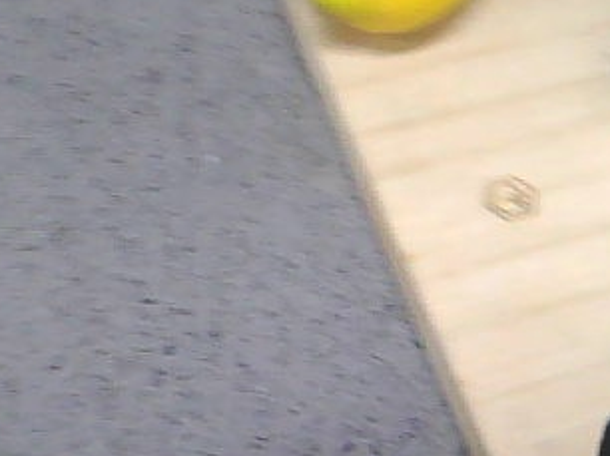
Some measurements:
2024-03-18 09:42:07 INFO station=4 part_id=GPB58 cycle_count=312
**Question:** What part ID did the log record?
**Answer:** GPB58

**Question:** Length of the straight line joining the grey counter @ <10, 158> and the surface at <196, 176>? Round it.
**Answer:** Close to 6 centimeters.

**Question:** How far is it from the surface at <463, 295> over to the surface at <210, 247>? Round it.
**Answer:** The distance is about 8 centimeters.

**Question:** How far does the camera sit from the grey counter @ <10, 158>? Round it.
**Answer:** The camera is 33 centimeters from the grey counter @ <10, 158>.

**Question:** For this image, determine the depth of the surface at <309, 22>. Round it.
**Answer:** Approximately 35 centimeters.

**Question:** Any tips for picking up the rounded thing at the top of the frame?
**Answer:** Move the camera to see all of it first, then grip it gently from the sides so it doesn't roll.

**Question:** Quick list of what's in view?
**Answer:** Speckled grey surface, pale board, rounded yellow object, dark object at the edge

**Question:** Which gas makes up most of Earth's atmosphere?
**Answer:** Nitrogen

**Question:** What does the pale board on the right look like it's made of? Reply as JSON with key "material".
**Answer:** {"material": "wood"}

